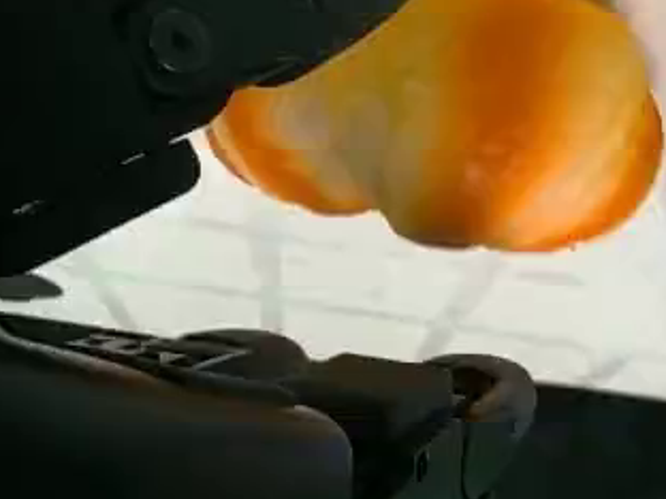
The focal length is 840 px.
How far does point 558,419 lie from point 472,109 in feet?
2.156

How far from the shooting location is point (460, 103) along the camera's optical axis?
156 millimetres

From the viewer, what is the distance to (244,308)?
450 millimetres

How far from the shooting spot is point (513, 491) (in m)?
0.743

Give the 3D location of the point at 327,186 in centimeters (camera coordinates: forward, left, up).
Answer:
(17.8, 0.1, 1.3)

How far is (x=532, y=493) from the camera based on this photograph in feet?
2.431

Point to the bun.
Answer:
[457, 122]

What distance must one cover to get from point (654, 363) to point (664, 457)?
1.202 feet

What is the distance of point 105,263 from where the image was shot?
41.3 cm

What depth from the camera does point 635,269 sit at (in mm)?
313

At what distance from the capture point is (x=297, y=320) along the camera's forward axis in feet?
1.497

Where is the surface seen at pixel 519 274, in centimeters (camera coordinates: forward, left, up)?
(33.6, -7.6, -1.0)

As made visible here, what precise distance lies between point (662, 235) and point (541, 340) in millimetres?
148

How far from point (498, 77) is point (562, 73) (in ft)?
0.041

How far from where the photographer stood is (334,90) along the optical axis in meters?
0.162
